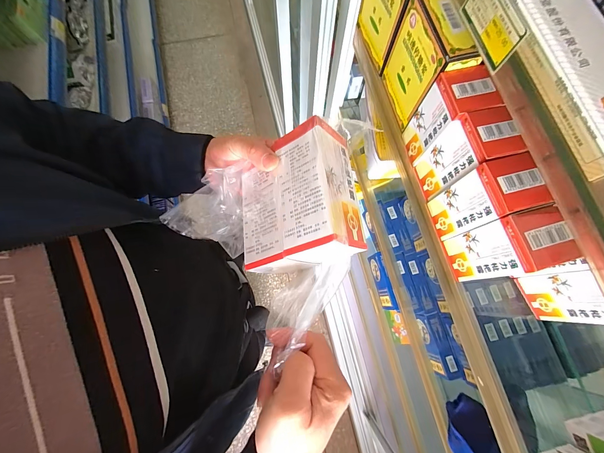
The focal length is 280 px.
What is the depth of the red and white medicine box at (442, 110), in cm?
36.5
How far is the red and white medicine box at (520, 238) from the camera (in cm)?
32.2
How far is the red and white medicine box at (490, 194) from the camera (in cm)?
33.6
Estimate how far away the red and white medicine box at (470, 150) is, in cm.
35.2
